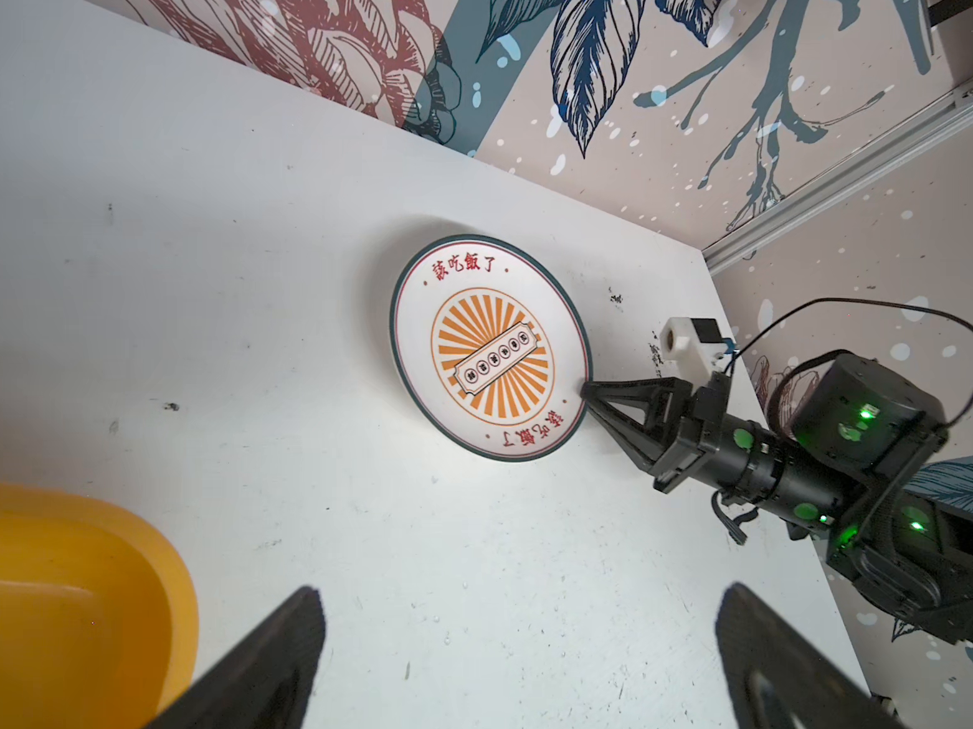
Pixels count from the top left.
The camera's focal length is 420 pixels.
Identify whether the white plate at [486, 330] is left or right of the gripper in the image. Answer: left
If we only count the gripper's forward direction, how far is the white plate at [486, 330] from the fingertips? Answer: 262 mm
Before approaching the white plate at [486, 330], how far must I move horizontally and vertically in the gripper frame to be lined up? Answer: 23 mm left, 45 mm down
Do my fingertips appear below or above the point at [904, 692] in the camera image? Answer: above
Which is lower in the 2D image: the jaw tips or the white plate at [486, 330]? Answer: the jaw tips
